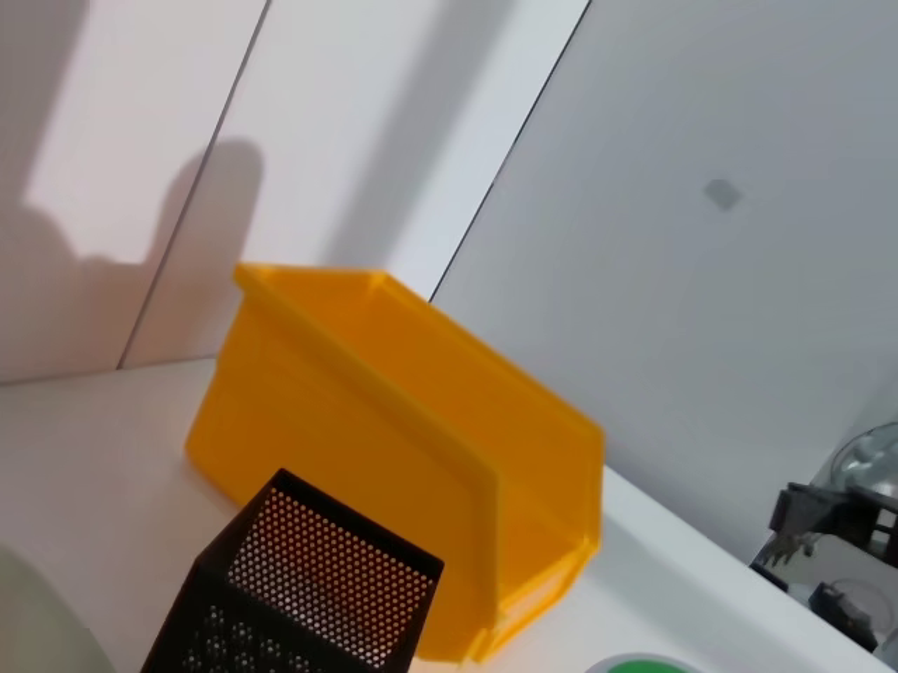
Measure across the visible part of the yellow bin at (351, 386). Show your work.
Actual size: about 23.3 cm
Opposite edges: (227, 336), (570, 585)
Size in pixels = sqrt((570 - 227)^2 + (585 - 336)^2) = 424 px
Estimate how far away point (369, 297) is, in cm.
55.1
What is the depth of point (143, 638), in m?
0.347
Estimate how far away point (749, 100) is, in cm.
74.5
